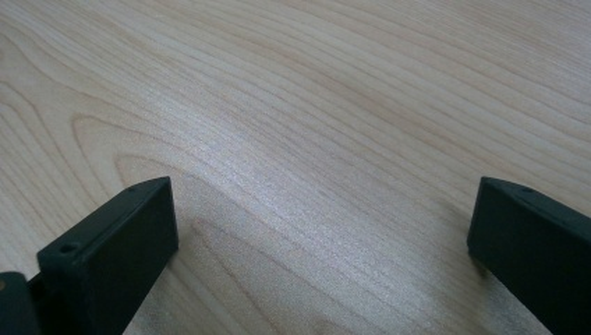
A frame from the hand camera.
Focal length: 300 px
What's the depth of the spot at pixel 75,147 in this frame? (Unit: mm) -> 111 mm
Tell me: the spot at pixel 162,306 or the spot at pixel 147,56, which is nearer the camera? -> the spot at pixel 162,306
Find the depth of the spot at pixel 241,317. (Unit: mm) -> 85 mm
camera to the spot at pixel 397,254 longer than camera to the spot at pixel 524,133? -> no
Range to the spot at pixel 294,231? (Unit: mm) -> 96 mm
